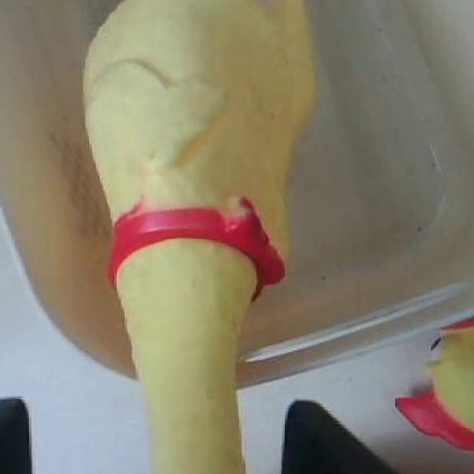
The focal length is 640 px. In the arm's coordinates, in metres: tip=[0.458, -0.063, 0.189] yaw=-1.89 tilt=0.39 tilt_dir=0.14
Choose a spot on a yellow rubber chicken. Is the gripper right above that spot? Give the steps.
Yellow rubber chicken: pixel (198, 79)
Spot straight below the gripper: (177, 418)
Gap right in the picture ≈ 0.001 m
Gap up in the picture ≈ 0.083 m
Picture right, in the arm's axes = (cos(yaw), sin(yaw)) = (cos(-1.89), sin(-1.89)) = (-0.314, -0.949)
Picture up, in the arm's axes = (-sin(yaw), cos(yaw)) = (0.949, -0.314)
Move = gap right × picture right + gap up × picture up = 0.001 × (-0.314, -0.949) + 0.083 × (0.949, -0.314) = (0.078, -0.027) m
Goal = tip + move = (0.458, -0.063) + (0.078, -0.027) = (0.536, -0.090) m
Length of the move = √(0.078² + (-0.027)²) = 0.083 m
Lined up (within 0.02 m)? 0.083 ≥ 0.02, so no
